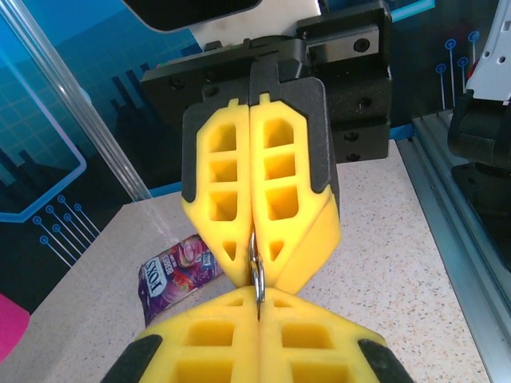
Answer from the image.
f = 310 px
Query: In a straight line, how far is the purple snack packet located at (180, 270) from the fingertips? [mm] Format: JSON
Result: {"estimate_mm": 411}
